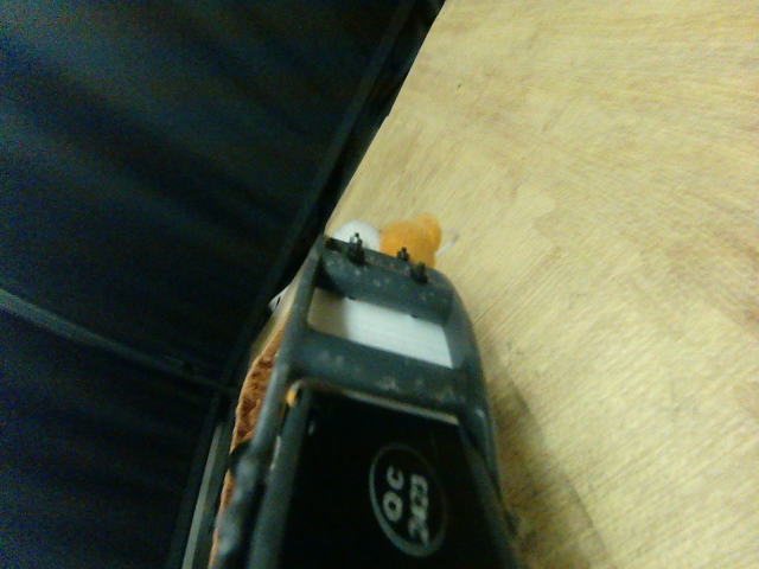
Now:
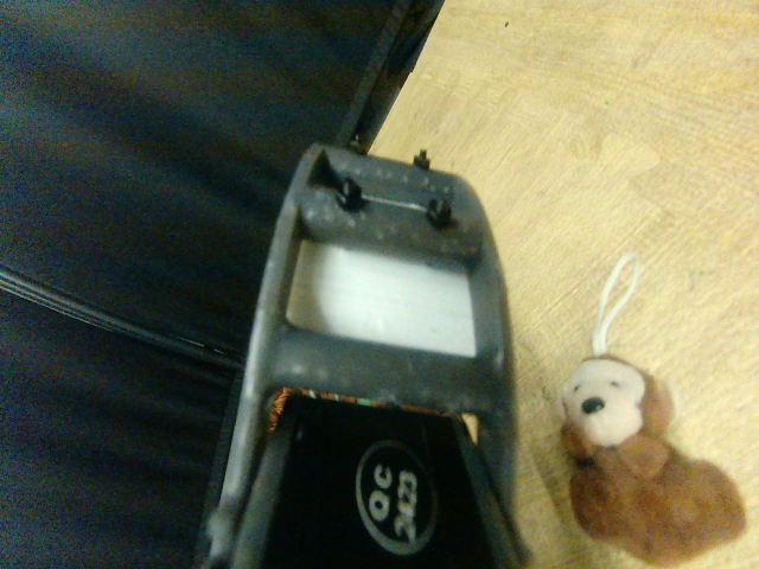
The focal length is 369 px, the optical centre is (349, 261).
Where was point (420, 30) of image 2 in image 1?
[395, 80]
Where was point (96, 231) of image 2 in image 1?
[91, 253]
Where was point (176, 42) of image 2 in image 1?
[175, 87]
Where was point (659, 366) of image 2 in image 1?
[546, 368]
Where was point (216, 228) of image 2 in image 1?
[204, 252]
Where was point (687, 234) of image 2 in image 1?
[569, 264]
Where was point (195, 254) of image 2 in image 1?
[182, 276]
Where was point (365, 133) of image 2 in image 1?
[347, 166]
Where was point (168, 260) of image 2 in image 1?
[157, 281]
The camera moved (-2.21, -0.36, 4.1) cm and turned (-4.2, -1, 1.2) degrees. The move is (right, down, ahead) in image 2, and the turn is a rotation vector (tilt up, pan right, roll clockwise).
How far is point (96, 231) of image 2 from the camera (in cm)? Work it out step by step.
Same point in image 1: (91, 253)
Lens distortion: too large to triangulate
Depth by eye ≈ 48.6 cm
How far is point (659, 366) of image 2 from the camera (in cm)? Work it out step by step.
Same point in image 1: (546, 368)
Lens distortion: small
With the camera's turn undone = (546, 368) rotated by (4.2, 1, -1.2) degrees = (553, 336)
Shift in x = 553 - 659 = -106 px
Pixels from centre = 553 - 349 = 204 px
Depth = (focal length * move right - pixels from centre * move ahead) / shift = (369 * (-2.21) - 204 * 4.1) / (-106) = (-815.49 - 836.4) / (-106) = -1651.89 / (-106) = 15.6 cm
